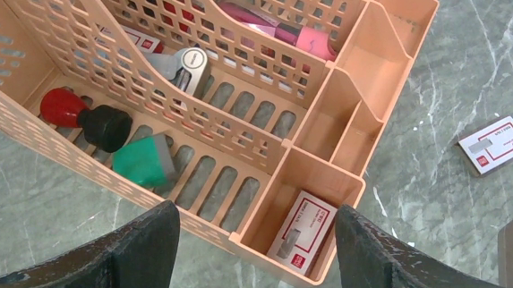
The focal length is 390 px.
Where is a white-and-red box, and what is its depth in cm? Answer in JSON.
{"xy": [498, 142], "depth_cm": 38.5}
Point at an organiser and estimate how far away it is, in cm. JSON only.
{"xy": [5, 10], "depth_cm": 30.8}
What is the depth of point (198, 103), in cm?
30.0
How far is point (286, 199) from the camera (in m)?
0.358
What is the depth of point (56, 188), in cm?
36.2
